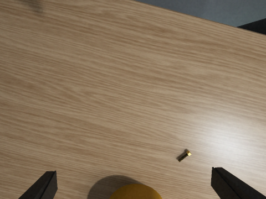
How far is the bolt laterally from where the fingertips are? A rough figure will do. Don't use digits.
right by four inches
Please tell me the depth of the bolt as seen from the camera. A rough figure will do. Don't use digits.
fourteen inches
